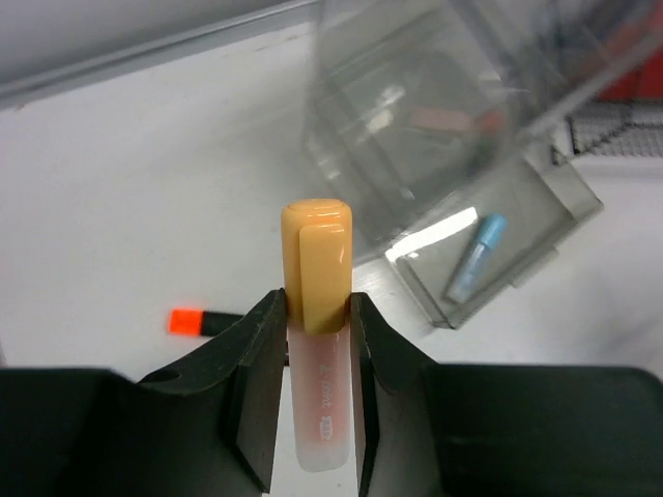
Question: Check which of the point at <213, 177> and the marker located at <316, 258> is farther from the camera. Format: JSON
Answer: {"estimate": "point at <213, 177>"}

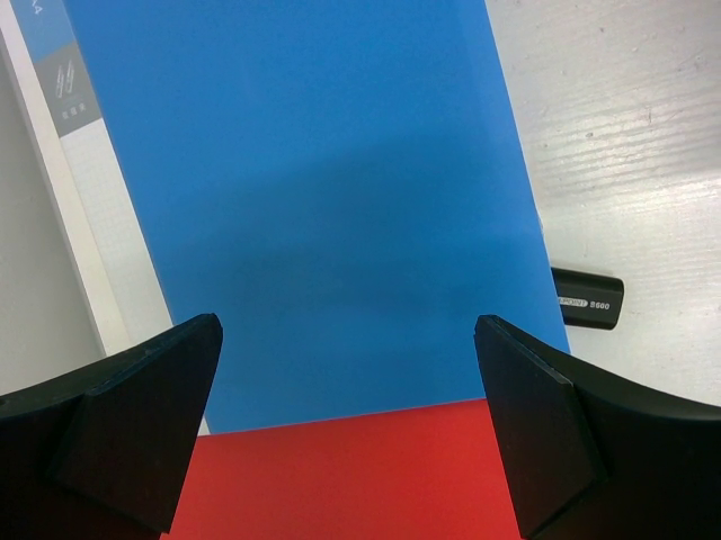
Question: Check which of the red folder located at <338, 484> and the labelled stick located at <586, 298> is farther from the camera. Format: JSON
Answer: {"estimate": "red folder"}

